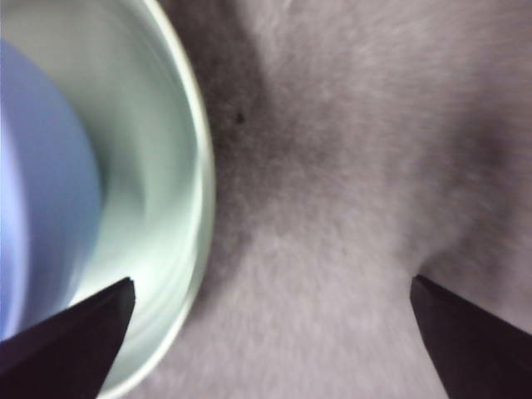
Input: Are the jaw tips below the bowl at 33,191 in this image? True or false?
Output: true
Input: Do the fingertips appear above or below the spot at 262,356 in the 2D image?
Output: above
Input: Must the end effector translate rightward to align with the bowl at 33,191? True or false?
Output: false
